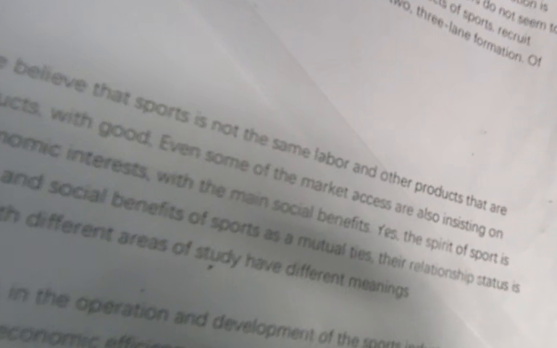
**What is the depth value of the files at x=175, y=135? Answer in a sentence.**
From the lens, the files at x=175, y=135 is about 115 mm away.

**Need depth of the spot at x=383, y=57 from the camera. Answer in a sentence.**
The range from the camera to the spot at x=383, y=57 is 124 mm.

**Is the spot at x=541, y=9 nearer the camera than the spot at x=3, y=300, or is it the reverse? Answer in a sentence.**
Of the spot at x=541, y=9 and the spot at x=3, y=300, the shallower in depth is the spot at x=3, y=300.

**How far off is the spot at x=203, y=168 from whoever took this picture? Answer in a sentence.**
Along the camera's viewing axis, the spot at x=203, y=168 is 115 mm out.

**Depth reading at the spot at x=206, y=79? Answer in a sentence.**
From the viewpoint of this photo, the spot at x=206, y=79 is 117 mm away.

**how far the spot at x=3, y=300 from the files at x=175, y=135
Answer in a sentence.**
The estimated distance from the files at x=175, y=135 to the spot at x=3, y=300 is 41 mm.

